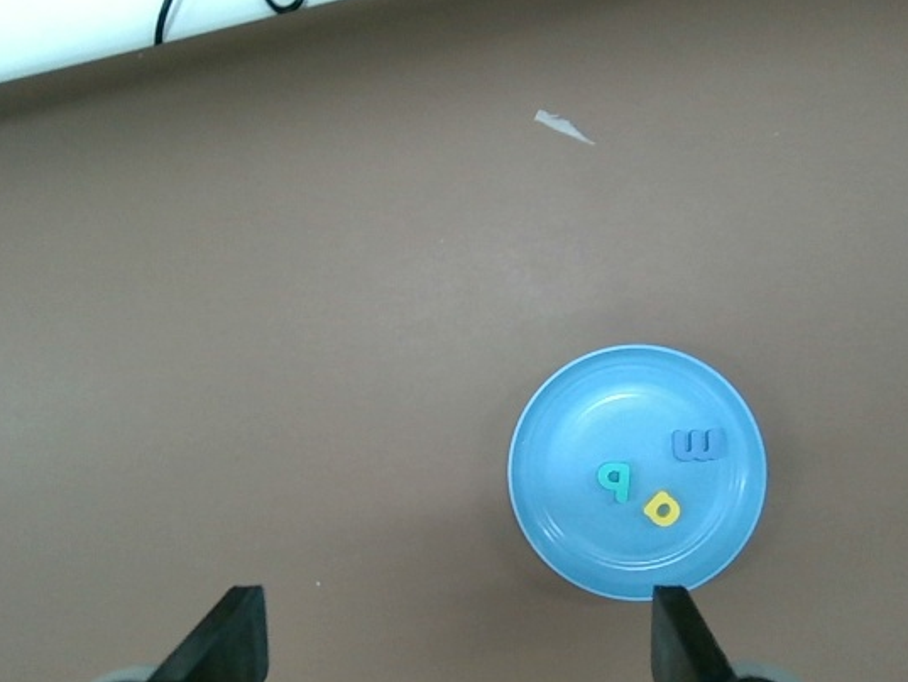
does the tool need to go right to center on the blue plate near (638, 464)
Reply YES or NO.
YES.

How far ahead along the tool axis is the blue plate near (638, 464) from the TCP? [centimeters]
35.6 centimeters.

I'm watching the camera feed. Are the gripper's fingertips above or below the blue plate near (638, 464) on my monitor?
Below.

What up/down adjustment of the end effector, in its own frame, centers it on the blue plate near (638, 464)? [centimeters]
5.9 centimeters down.

